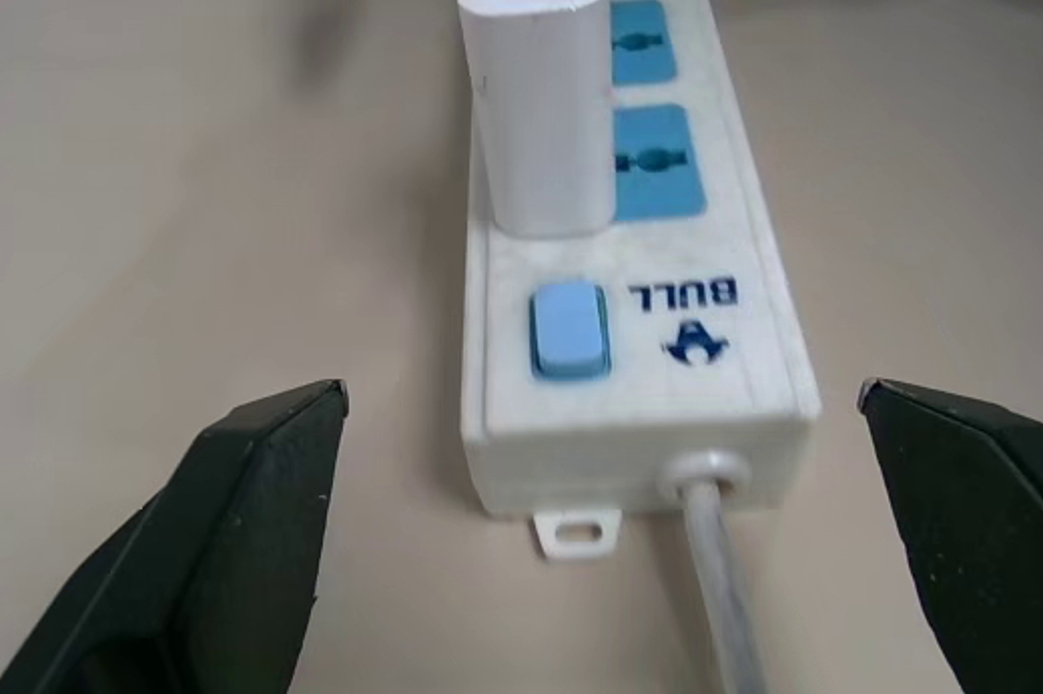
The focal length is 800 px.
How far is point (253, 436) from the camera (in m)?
0.08
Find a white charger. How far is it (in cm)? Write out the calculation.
Location: (538, 67)
Opposite edges: (467, 63), (610, 61)
Span in pixels = sqrt((610 - 467)^2 + (63 - 61)^2) = 143 px
True span: about 2.5 cm
Distance = focal length * true span / span in pixels = 800 * 2.5 / 143 = 14.0 cm
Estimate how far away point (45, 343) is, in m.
0.21
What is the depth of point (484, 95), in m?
0.14
